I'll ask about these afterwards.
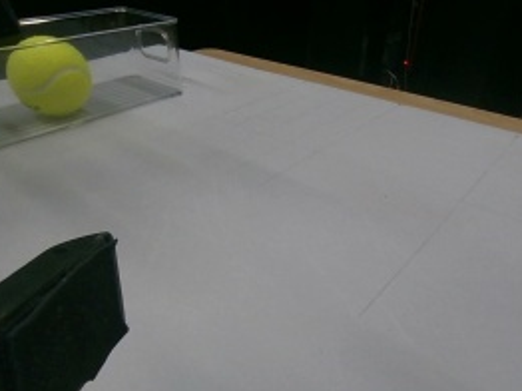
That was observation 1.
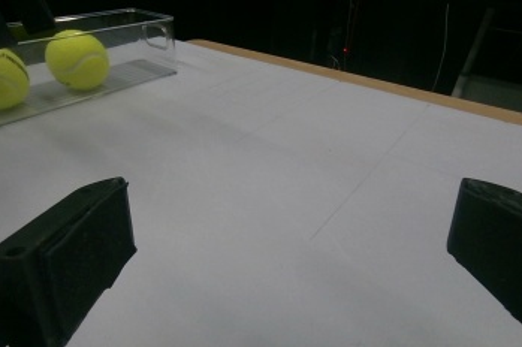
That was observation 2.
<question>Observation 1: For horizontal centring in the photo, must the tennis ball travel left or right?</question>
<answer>right</answer>
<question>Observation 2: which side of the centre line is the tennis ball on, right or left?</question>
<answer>left</answer>
